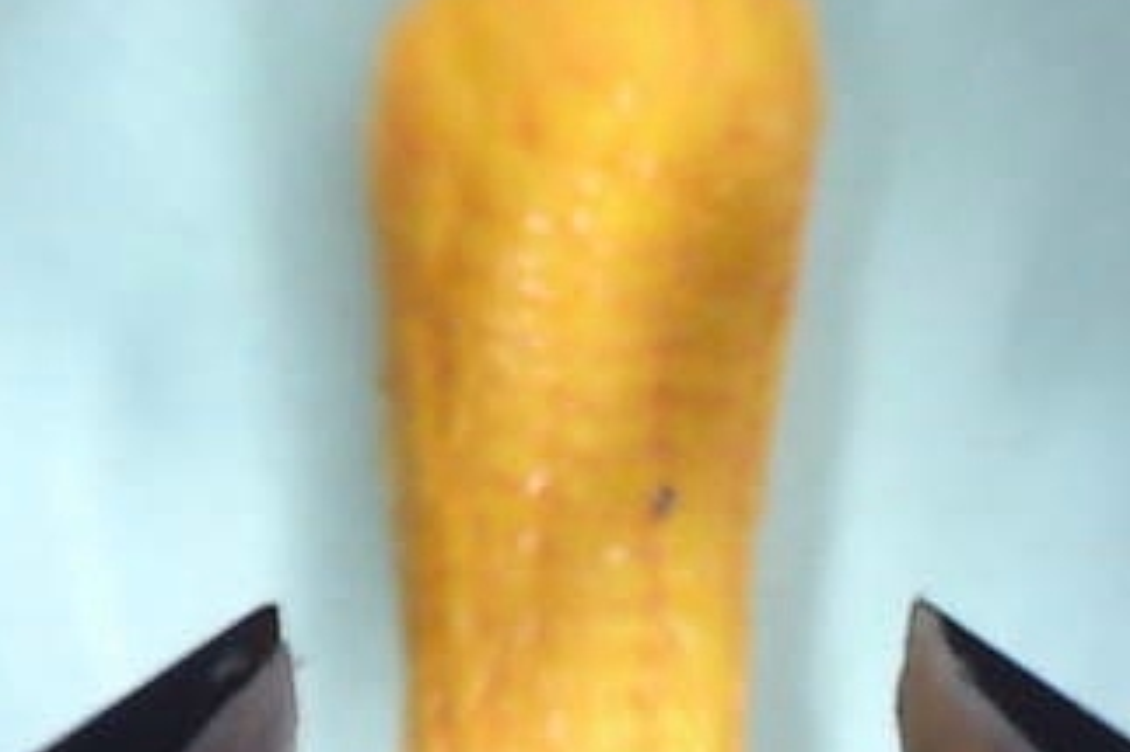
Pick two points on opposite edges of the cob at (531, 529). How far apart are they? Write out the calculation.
Real span ≈ 3.3 cm
Edges: (397, 529), (757, 529)
Span in pixels = 757 − 397 = 360 px
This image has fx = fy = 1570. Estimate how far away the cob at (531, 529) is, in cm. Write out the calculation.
Distance from the camera = focal length × real span / span in pixels = 1570 × 3.3 / 360 = 14.4 cm
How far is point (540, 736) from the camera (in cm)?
14.1
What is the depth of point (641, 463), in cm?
13.6
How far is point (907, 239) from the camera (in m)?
0.170
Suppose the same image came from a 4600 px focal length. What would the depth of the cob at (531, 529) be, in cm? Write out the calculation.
Distance from the camera = focal length × real span / span in pixels = 4600 × 3.3 / 360 = 42.2 cm
